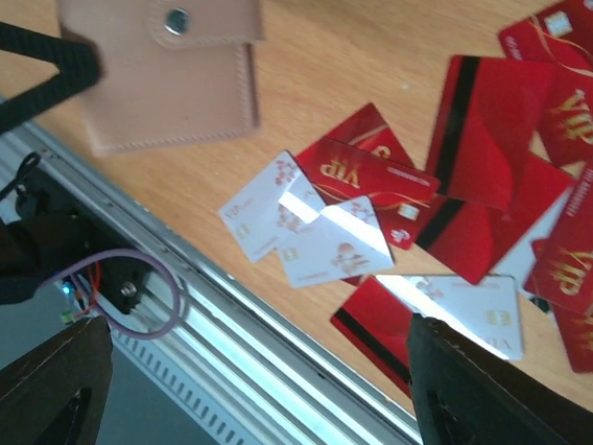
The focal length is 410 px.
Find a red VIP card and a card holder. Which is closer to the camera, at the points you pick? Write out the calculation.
Red VIP card: at (494, 96), depth ≈ 23.9 cm
Card holder: at (169, 13), depth ≈ 16.1 cm
Compare the depths: 16.1 < 23.9
Answer: card holder
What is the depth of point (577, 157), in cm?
22.5
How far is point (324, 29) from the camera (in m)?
0.28
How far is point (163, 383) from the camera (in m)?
0.42
